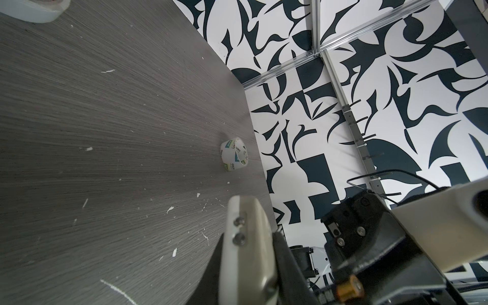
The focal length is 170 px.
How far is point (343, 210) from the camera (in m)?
0.18
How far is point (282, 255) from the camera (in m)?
0.07
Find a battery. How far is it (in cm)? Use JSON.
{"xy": [349, 291], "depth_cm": 9.8}
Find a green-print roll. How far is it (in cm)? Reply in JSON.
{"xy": [235, 154], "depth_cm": 46.7}
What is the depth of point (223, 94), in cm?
64.2
